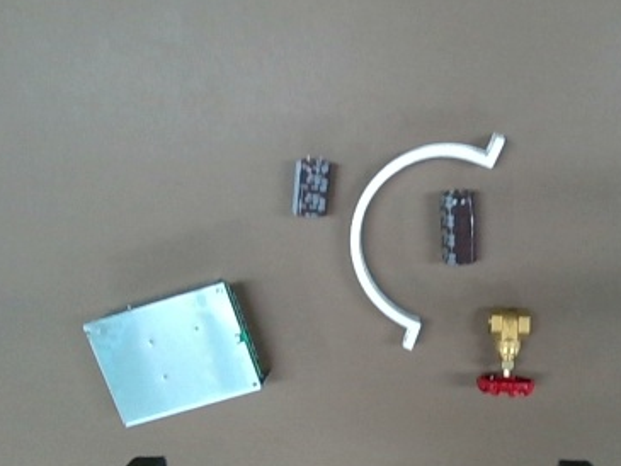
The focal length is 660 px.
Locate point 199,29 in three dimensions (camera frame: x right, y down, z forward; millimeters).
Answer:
(-90, -170, 573)

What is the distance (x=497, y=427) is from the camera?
59.3 centimetres

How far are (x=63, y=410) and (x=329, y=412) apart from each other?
0.250 meters

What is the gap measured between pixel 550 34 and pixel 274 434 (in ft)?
1.426

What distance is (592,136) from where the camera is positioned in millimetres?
538

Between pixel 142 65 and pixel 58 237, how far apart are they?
171mm

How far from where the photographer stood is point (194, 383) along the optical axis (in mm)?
587

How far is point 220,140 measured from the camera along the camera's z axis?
58.6 cm

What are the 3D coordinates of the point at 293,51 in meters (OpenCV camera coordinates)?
(-0.013, -0.152, 0.564)

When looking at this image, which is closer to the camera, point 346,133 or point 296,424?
point 346,133

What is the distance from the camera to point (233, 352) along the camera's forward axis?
578 millimetres

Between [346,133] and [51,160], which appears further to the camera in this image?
[51,160]

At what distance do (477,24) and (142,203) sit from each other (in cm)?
32.7

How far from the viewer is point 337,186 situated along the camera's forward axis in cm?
57.8

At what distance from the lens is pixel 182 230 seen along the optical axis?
605 mm

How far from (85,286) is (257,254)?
0.161 m

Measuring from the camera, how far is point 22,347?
0.647 m

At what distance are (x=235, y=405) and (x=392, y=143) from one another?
0.282 meters

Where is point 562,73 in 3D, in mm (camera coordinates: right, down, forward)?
(211, -134, 533)

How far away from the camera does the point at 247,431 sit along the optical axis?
24.77 inches
